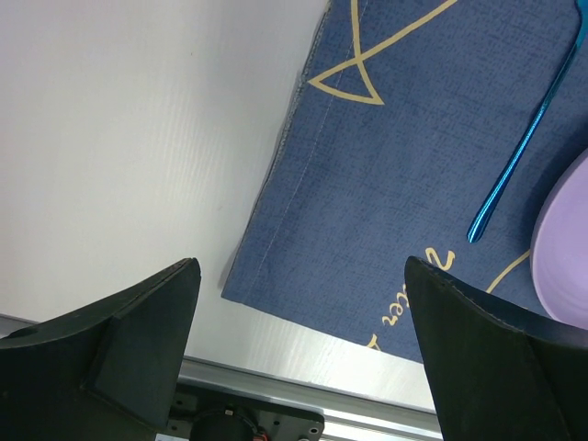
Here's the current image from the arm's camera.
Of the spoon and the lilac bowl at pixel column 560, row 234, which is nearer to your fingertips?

spoon

